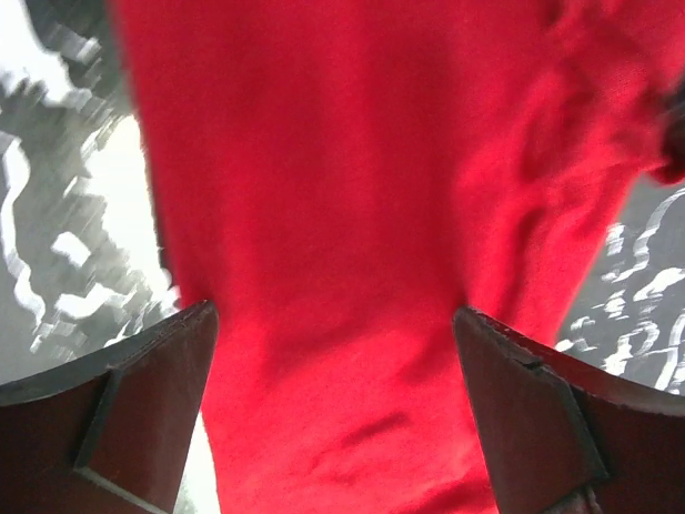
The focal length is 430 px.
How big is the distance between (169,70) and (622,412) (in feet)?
0.440

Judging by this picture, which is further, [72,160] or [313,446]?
[313,446]

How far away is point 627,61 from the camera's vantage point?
0.450 feet

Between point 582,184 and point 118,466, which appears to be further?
point 582,184

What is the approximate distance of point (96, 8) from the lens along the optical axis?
0.386 ft

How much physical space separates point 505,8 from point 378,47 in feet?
0.131

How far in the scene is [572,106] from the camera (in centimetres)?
14.4

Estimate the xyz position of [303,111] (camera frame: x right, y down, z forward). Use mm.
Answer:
(-12, -45, 134)

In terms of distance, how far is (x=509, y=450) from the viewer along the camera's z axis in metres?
0.103

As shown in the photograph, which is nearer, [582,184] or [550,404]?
[550,404]

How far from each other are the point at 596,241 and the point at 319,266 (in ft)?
0.359

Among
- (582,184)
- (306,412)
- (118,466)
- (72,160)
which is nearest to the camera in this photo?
(118,466)

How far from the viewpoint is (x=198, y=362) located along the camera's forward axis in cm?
12.9

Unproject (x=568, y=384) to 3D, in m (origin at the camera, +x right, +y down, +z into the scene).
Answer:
(0.043, 0.024, 0.081)

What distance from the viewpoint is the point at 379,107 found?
0.137m

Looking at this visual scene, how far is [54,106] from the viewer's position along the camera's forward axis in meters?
0.125

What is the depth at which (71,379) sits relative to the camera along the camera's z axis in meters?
0.079

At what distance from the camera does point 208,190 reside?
0.457 ft

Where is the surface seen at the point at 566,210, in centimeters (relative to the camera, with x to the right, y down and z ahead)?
(8.2, -1.7, 15.8)

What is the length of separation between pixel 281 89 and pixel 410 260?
73 mm

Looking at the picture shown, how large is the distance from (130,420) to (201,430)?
0.106 metres

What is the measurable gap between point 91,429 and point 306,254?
0.090 metres

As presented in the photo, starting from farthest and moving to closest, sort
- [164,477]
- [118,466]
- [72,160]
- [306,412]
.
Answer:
[306,412]
[72,160]
[164,477]
[118,466]
